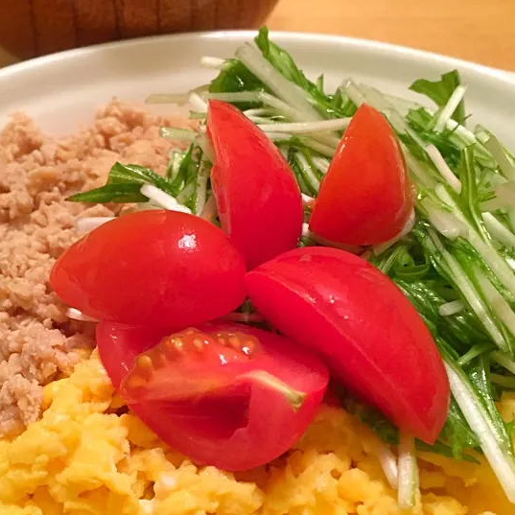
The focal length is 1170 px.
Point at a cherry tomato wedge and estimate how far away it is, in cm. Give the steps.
Pixel: (217, 389)
Opposite edges: (104, 362), (315, 410)
Apparent size = √((315 - 104)² + (410 - 362)²) = 216 px
Real size ≈ 3.8 cm
Distance from the camera = focal length × real size / apparent size = 1170 × 3.8 / 216 = 20.6 cm
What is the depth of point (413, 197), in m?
0.23
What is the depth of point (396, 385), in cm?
20.3
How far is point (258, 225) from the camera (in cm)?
22.3
